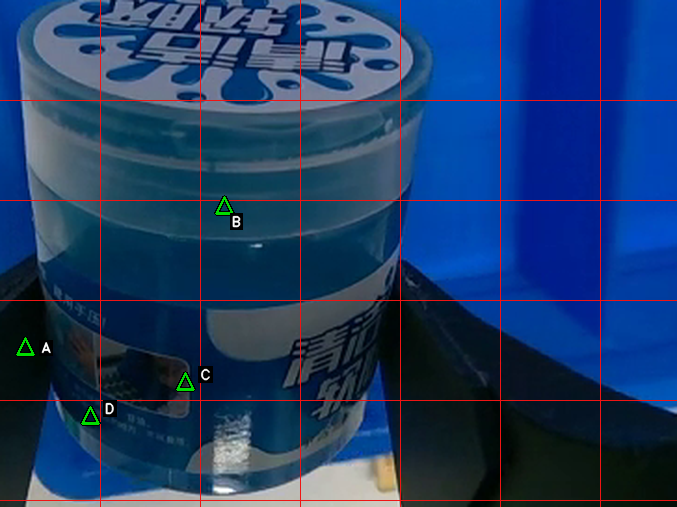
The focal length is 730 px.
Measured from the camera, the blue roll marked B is 9 centimetres away.
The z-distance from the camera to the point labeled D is 12 centimetres.
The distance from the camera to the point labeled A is 12 centimetres.
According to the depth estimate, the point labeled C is 11 centimetres from the camera.
